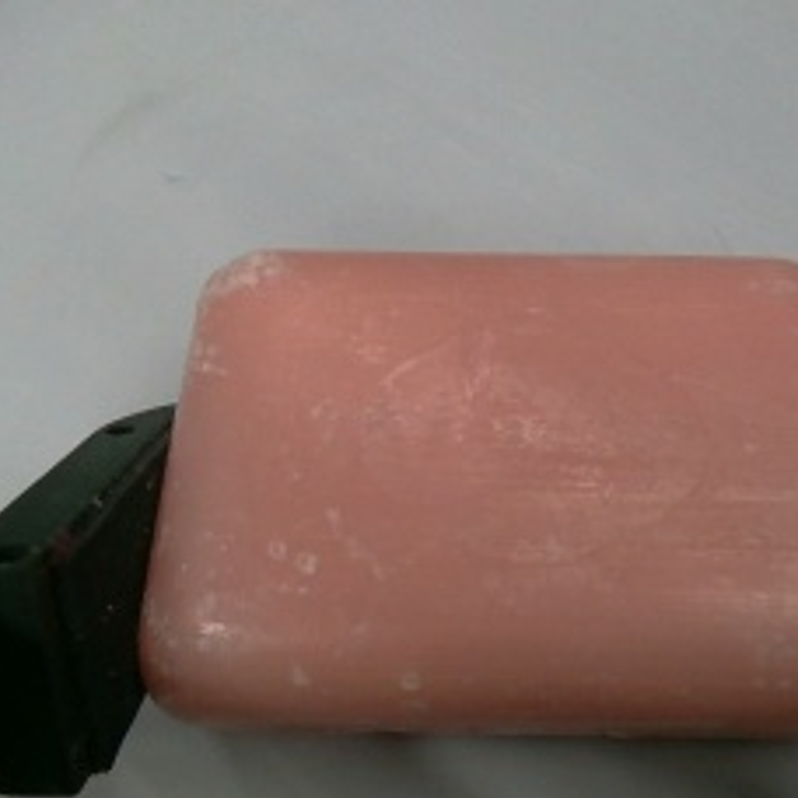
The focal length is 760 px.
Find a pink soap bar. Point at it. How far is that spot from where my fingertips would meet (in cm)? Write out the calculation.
Where the fingertips would meet: pixel (506, 463), depth ≈ 11.2 cm
Pink soap bar: pixel (533, 509), depth ≈ 6.9 cm
Ahead = object depth - fingertip depth = 6.9 - 11.2 = -4.3 cm
Right of the fingertips ≈ -0.1 cm
Down from the fingertips ≈ 0.2 cm
Distance = √(ahead² + right² + down²) = √((-4.3)² + (-0.1)² + 0.2²) = 4.3 cm
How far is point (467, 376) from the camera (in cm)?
7.5
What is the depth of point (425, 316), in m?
0.078
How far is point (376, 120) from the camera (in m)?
0.139
